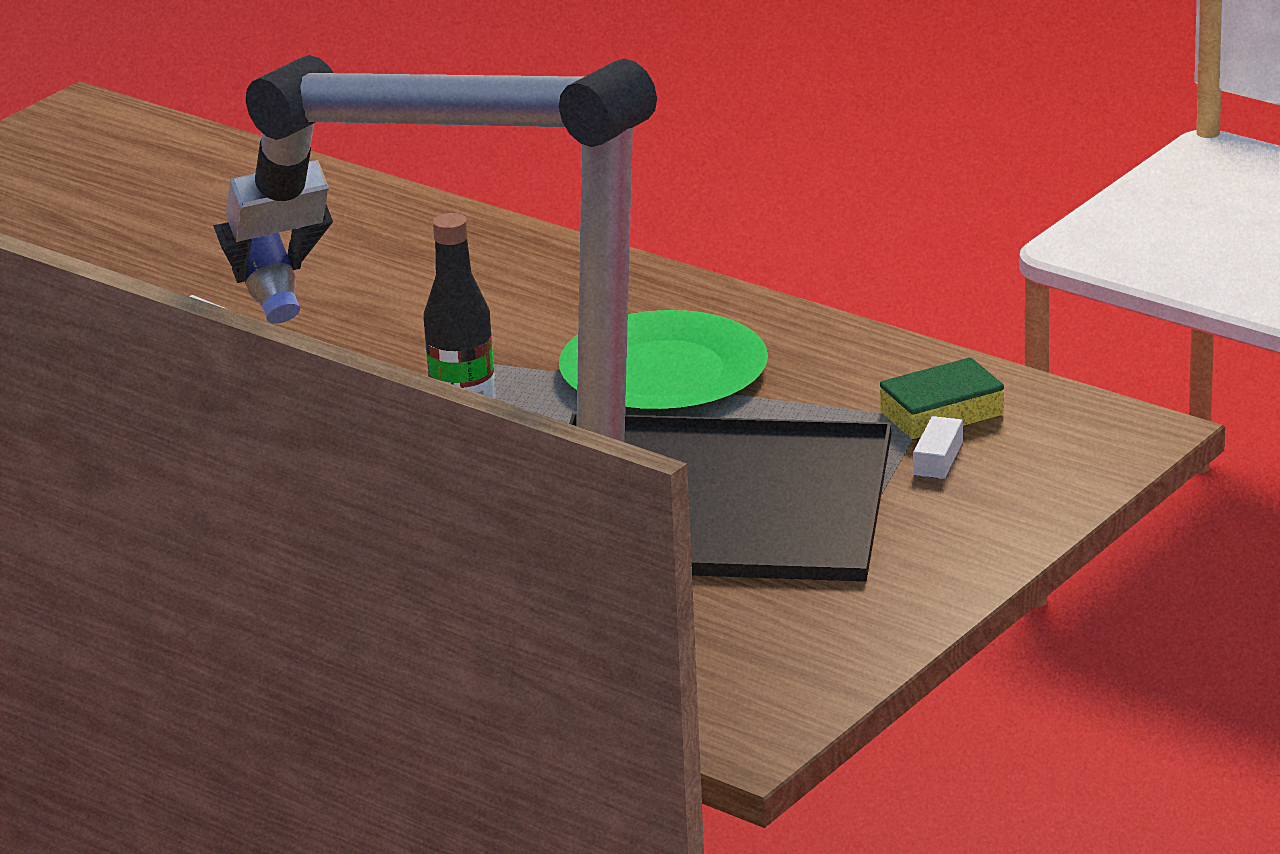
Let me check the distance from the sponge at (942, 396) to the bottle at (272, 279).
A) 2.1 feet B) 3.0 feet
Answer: A)
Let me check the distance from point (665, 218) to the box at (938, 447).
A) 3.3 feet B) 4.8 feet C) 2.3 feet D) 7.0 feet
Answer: D)
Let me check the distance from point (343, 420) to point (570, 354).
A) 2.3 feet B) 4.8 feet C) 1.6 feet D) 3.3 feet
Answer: A)
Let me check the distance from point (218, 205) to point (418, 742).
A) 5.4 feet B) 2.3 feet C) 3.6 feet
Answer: C)
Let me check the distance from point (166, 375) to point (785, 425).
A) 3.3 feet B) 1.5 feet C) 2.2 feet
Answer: C)
